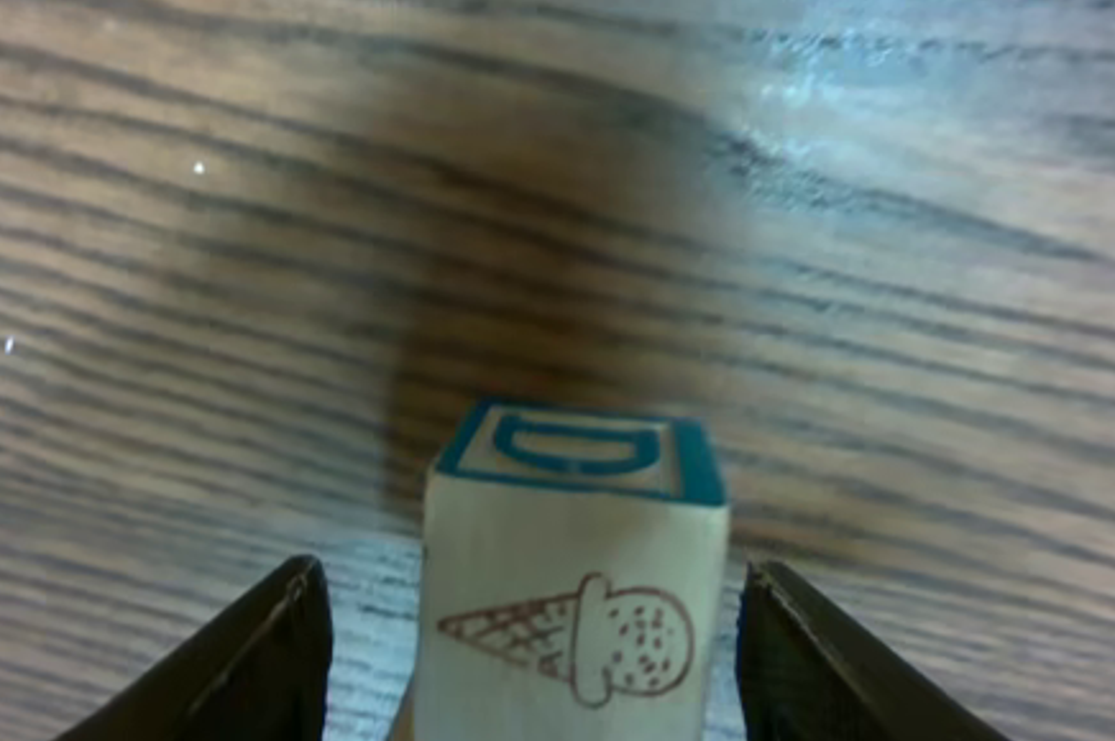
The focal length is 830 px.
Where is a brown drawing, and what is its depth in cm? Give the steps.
Pixel: (607, 640)
Opposite edges: (559, 595), (579, 700)
Apparent size = sqrt((579 - 559)**2 + (700 - 595)**2) = 107 px
True size ~ 1.1 cm
Distance = focal length * true size / apparent size = 830 * 1.1 / 107 = 8.5 cm
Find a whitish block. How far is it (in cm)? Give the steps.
Pixel: (574, 504)
Opposite edges: (423, 576), (719, 595)
Apparent size = sqrt((719 - 423)**2 + (595 - 576)**2) = 297 px
True size ~ 2.8 cm
Distance = focal length * true size / apparent size = 830 * 2.8 / 297 = 7.8 cm
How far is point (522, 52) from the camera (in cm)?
10.3
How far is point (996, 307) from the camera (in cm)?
10.1
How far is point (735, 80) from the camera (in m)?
0.10
